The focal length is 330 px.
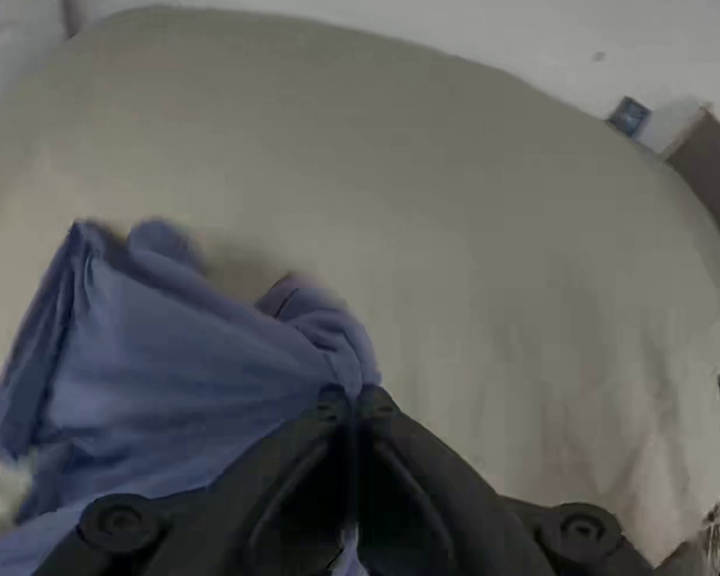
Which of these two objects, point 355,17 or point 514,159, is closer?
point 514,159

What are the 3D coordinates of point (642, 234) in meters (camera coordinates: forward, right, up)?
(0.531, 0.605, 0.095)

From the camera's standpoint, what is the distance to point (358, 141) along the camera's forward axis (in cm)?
41.2

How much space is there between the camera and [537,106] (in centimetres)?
68.5

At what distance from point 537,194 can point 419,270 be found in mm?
288

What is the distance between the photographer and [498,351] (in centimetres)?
32.3

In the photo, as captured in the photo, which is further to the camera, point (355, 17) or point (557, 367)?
point (355, 17)

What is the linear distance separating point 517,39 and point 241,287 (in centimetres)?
97.4

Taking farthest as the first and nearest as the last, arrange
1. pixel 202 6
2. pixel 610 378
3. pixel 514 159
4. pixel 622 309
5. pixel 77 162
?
pixel 202 6 → pixel 514 159 → pixel 622 309 → pixel 610 378 → pixel 77 162

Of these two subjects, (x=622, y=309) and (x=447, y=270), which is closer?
(x=447, y=270)

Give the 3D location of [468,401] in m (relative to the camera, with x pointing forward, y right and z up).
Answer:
(0.292, 0.101, -0.109)

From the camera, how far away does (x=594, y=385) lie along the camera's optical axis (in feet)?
1.099

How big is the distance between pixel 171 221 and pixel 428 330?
0.276 meters

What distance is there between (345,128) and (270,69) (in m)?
0.197

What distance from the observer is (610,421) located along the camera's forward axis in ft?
1.046

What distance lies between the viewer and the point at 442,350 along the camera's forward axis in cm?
30.8

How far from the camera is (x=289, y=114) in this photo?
1.329ft

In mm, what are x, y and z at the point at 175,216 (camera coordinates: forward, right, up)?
(294, -186, 69)

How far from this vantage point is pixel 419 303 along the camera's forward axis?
1.062 feet

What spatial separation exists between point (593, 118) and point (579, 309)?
900mm

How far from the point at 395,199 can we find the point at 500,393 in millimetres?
244

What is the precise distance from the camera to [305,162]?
369mm

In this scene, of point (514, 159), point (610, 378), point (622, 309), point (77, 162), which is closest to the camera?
point (77, 162)
